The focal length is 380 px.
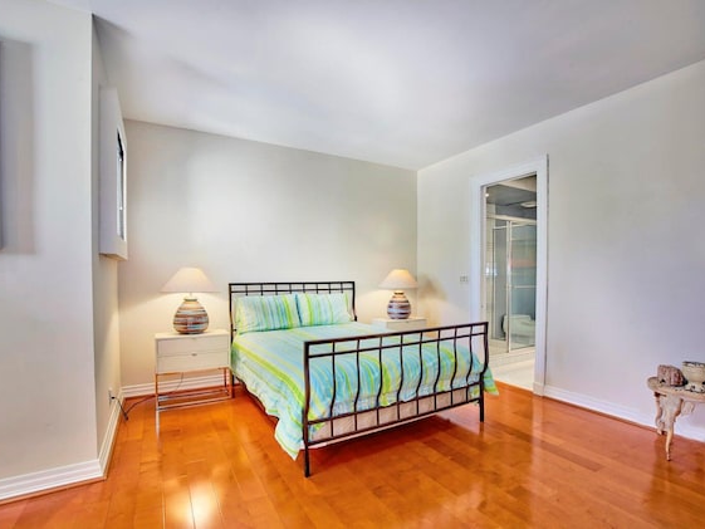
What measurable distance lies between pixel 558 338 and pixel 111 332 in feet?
12.7

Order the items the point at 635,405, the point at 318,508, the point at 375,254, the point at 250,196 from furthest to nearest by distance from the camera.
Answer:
the point at 375,254
the point at 250,196
the point at 635,405
the point at 318,508

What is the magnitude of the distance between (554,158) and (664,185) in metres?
0.97

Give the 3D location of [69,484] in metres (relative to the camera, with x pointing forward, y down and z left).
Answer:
(2.16, 1.22, 1.57)

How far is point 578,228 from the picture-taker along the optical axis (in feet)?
10.9

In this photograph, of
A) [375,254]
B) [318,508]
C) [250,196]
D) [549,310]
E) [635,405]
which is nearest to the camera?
[318,508]

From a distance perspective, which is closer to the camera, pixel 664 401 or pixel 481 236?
pixel 664 401

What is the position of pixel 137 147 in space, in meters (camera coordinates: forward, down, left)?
(3.72, -1.13, 2.06)

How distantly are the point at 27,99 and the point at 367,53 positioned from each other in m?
1.97

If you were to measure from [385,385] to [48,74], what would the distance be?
2651 millimetres

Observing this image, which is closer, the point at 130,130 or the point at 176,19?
the point at 176,19

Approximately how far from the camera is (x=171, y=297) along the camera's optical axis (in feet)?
12.6

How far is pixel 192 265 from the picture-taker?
12.9ft

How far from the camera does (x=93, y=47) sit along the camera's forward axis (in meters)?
2.30

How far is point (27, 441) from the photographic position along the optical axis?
209 centimetres

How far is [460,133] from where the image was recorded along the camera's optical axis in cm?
395

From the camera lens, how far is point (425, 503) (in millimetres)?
1953

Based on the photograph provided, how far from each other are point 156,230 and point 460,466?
338 cm

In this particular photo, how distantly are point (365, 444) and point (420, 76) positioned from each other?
2.72 metres

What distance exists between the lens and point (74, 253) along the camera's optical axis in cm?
218

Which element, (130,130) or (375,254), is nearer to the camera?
(130,130)

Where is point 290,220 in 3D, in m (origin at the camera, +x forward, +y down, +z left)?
(4.45, -0.52, 0.71)

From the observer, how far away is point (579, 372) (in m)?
3.31
